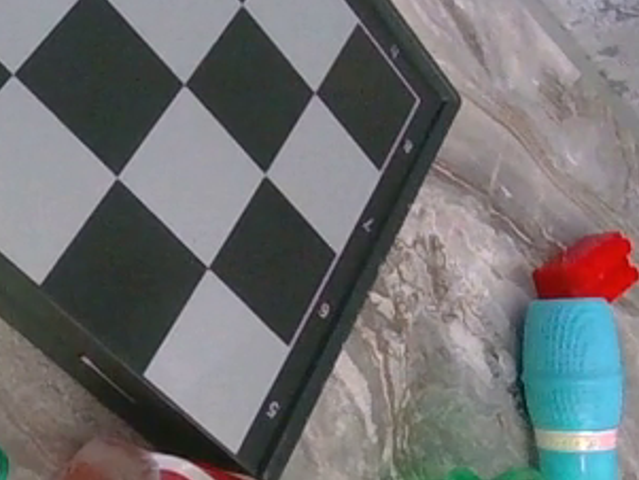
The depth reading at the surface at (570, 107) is 49.7cm.
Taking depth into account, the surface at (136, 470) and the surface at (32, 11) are 12.6cm apart.
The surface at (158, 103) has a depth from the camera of 24.4cm.
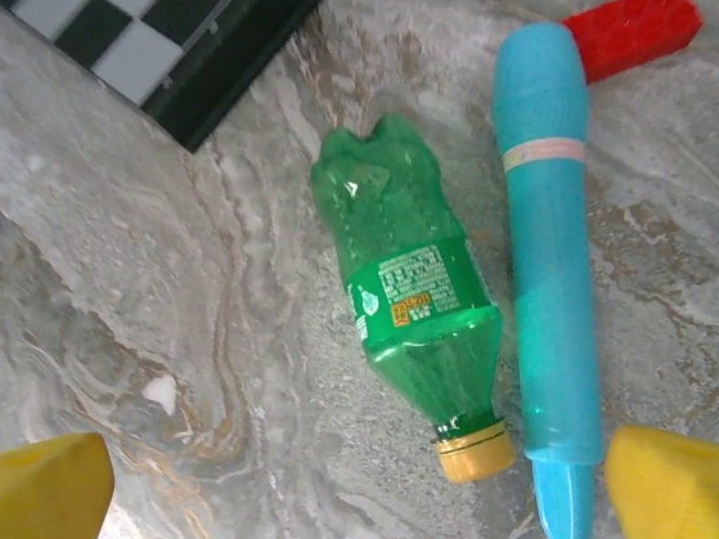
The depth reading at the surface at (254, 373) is 26.4cm.
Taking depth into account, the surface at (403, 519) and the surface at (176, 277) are 17.5cm apart.
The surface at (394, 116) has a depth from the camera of 23.1cm.
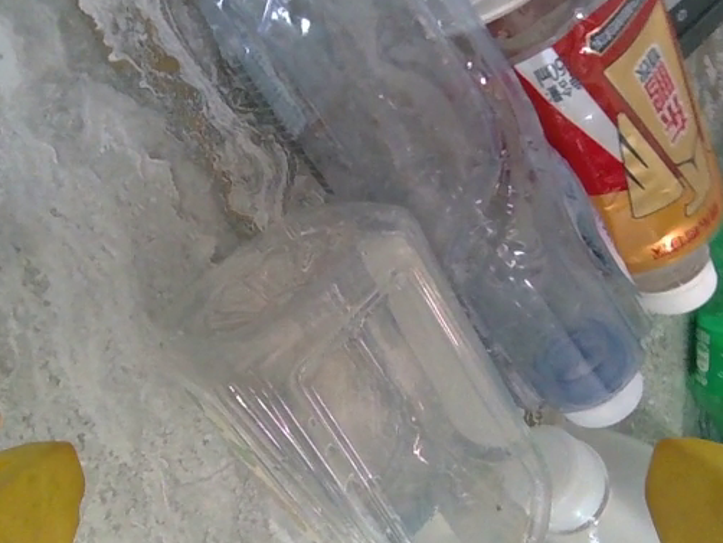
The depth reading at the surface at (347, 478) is 11.3cm.
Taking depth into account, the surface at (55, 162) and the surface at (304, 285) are 6.7cm apart.
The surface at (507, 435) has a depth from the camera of 13.9cm.
